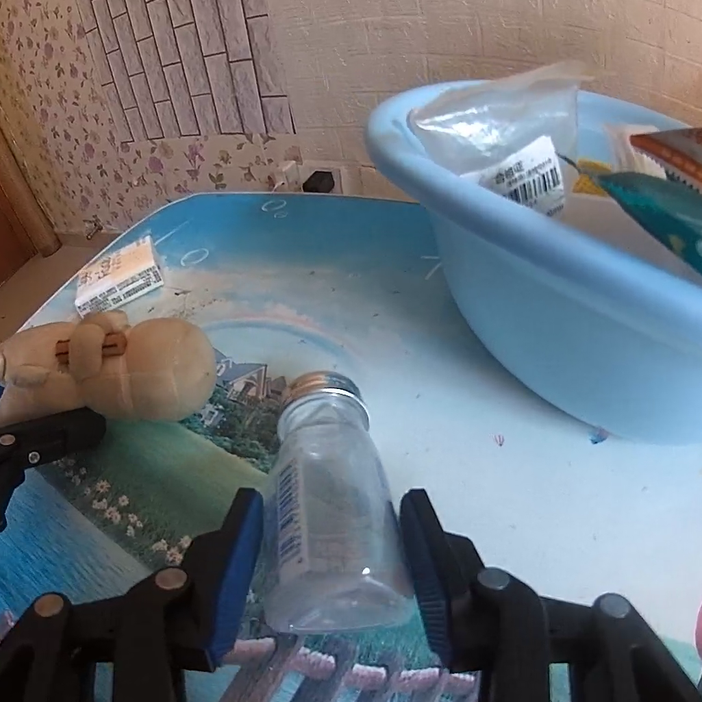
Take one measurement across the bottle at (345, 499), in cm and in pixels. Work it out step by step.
Real size ≈ 3.4 cm
Edge pixels: (266, 508), (389, 495)
Size in the image = √((389 − 266)² + (508 − 495)²) = 124 px
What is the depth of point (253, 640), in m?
0.12
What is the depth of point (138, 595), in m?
0.07
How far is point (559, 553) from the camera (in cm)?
12.0
